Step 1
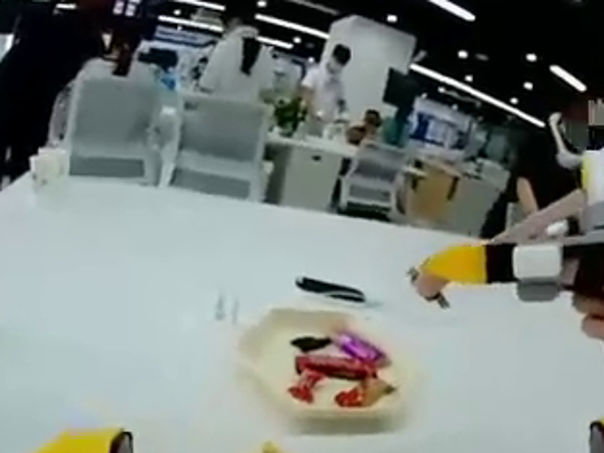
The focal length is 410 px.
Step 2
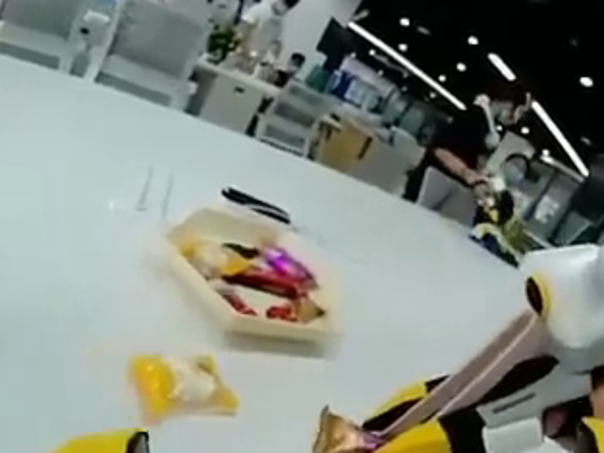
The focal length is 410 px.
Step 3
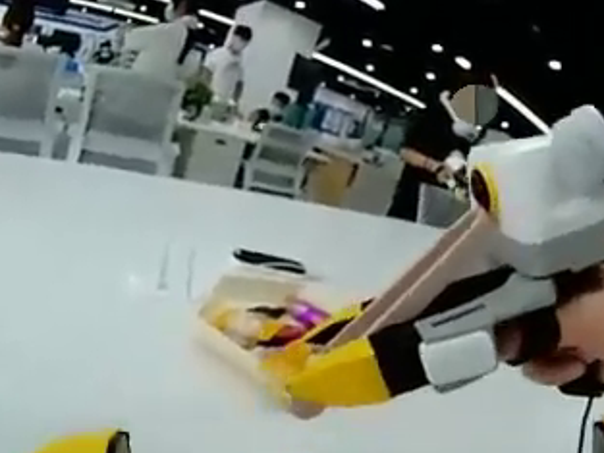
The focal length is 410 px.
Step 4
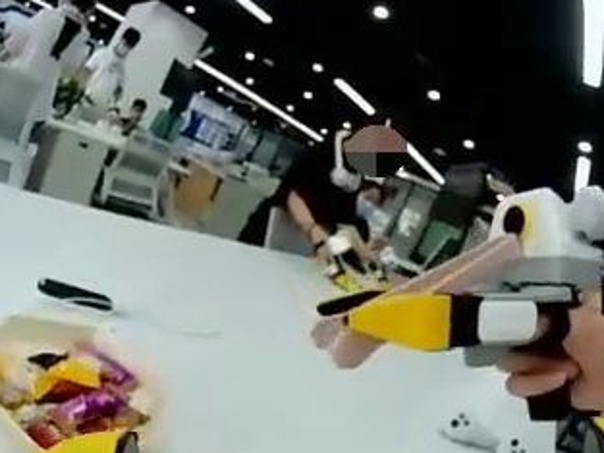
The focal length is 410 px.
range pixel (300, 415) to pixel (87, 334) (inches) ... 12
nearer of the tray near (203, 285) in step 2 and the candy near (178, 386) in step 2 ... candy
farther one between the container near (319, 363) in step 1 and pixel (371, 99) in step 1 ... pixel (371, 99) in step 1
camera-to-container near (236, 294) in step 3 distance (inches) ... 19
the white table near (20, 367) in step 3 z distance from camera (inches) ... 10
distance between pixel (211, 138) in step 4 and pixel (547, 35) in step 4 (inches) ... 161
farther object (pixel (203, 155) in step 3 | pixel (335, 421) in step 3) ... pixel (203, 155) in step 3
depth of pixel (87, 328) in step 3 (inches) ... 14
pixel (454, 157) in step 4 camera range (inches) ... 208
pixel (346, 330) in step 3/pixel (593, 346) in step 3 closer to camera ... pixel (593, 346) in step 3
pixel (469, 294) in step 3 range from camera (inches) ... 7
